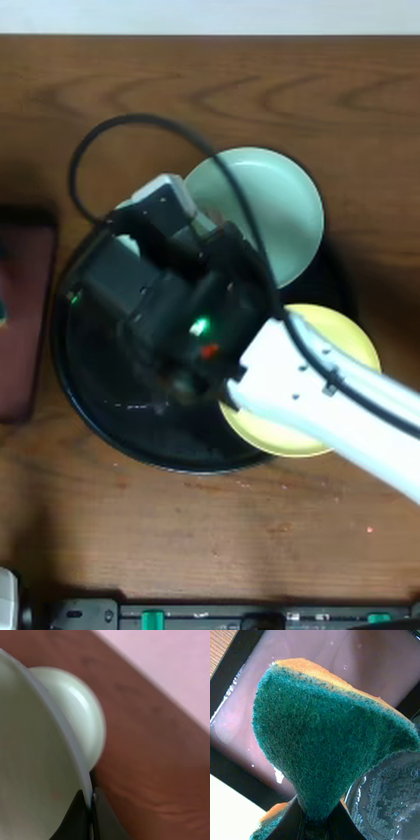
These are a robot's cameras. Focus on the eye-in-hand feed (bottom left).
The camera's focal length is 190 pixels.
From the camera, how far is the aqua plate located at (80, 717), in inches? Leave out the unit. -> 15
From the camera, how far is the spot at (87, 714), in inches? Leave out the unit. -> 15
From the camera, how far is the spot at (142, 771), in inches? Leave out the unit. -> 17
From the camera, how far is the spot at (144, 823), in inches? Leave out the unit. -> 16
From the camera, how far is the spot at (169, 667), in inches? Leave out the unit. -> 20
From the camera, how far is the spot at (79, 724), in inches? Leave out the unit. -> 15
